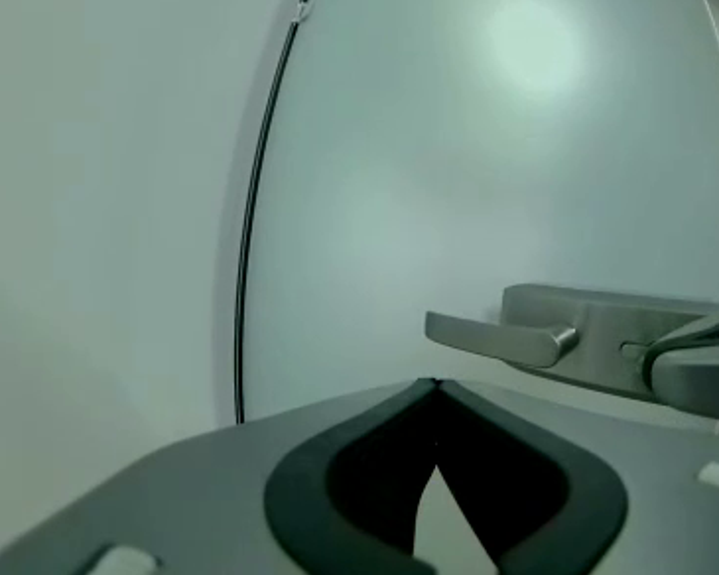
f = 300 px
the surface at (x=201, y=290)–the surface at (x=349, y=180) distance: 45.4 cm
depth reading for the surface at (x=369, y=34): 64.1 cm
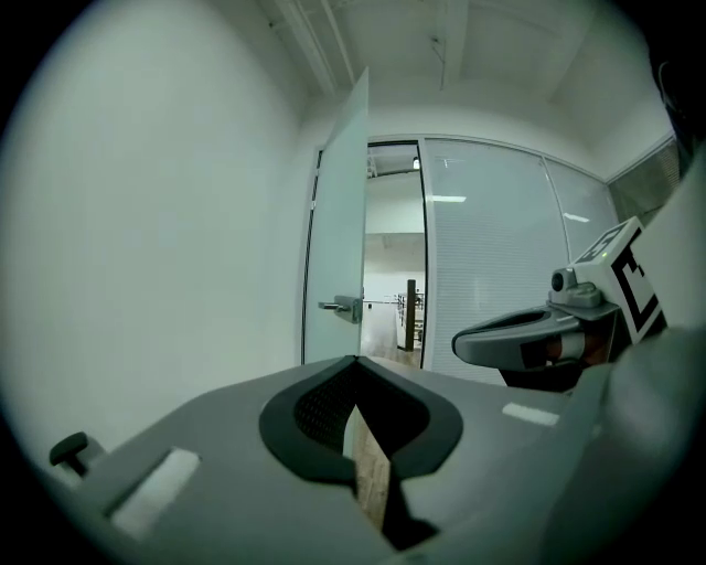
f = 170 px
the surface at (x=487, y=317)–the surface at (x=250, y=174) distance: 175.2 cm
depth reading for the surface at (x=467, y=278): 92.6 cm
